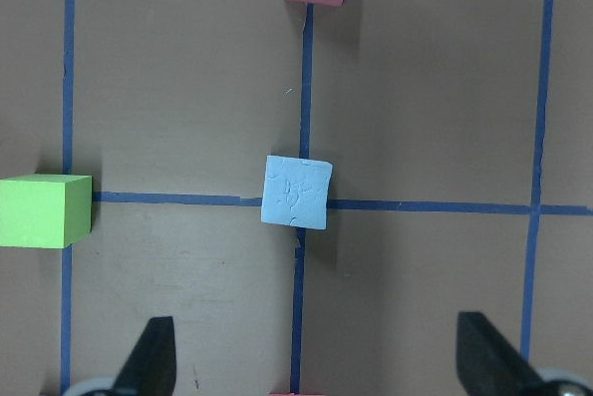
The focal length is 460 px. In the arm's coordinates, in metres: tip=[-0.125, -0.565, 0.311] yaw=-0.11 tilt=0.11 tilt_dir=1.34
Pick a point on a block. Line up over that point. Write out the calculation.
Block: at (42, 208)
Spot straight below the gripper: (289, 222)
Error right in the image ≈ -0.221 m
Error up in the image ≈ 0.018 m
Image right, in the arm's axes = (cos(yaw), sin(yaw)) = (cos(-0.11), sin(-0.11)) = (0.994, -0.110)
Image up, in the arm's axes = (-sin(yaw), cos(yaw)) = (0.110, 0.994)
Move = error right · image right + error up · image up = -0.221 · (0.994, -0.110) + 0.018 · (0.110, 0.994) = (-0.218, 0.042) m
New position = tip + move = (-0.125, -0.565) + (-0.218, 0.042) = (-0.343, -0.523) m
Distance to move = √((-0.218)² + 0.042²) = 0.222 m
Lined up to begin with (within 0.02 m)? 0.222 ≥ 0.02, so no
